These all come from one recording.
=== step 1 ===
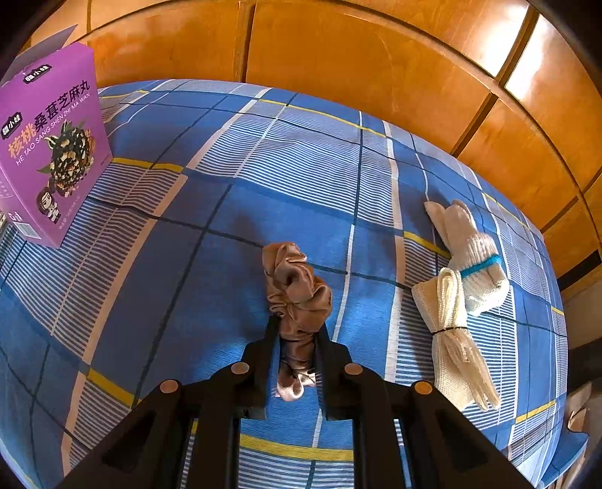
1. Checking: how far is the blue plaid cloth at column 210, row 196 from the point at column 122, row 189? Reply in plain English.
The real-world distance between the blue plaid cloth at column 210, row 196 and the point at column 122, row 189 is approximately 0.081 m.
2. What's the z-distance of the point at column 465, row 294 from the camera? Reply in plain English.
The range from the camera to the point at column 465, row 294 is 0.142 m.
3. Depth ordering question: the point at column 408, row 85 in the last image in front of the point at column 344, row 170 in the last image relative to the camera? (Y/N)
N
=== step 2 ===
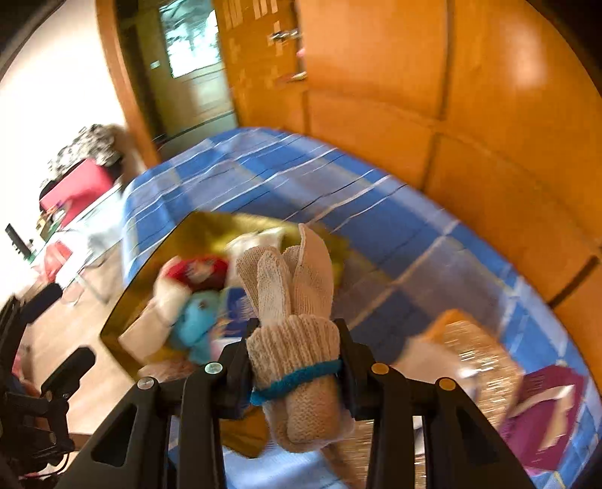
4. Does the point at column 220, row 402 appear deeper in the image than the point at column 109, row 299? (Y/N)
N
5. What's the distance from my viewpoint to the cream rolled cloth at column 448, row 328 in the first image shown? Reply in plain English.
Looking through the camera, the cream rolled cloth at column 448, row 328 in the first image shown is about 0.117 m away.
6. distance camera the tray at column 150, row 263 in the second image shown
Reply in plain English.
The depth of the tray at column 150, row 263 in the second image shown is 0.313 m.
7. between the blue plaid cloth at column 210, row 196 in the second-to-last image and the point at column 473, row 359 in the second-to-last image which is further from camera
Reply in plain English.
Of the blue plaid cloth at column 210, row 196 in the second-to-last image and the point at column 473, row 359 in the second-to-last image, the one sitting further away is the blue plaid cloth at column 210, row 196 in the second-to-last image.
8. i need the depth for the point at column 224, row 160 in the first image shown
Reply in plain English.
The point at column 224, row 160 in the first image shown sits 0.171 m from the camera.
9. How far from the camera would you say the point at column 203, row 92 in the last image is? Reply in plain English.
Looking through the camera, the point at column 203, row 92 in the last image is about 2.497 m away.
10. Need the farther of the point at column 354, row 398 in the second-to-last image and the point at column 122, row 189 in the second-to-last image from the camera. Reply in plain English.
Of the point at column 354, row 398 in the second-to-last image and the point at column 122, row 189 in the second-to-last image, the more distant from the viewpoint is the point at column 122, row 189 in the second-to-last image.
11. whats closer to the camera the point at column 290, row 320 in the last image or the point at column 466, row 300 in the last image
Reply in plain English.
Of the point at column 290, row 320 in the last image and the point at column 466, row 300 in the last image, the shallower in depth is the point at column 290, row 320 in the last image.
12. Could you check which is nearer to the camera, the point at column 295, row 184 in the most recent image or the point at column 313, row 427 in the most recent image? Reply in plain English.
Out of the point at column 295, row 184 in the most recent image and the point at column 313, row 427 in the most recent image, closest to the camera is the point at column 313, row 427 in the most recent image.
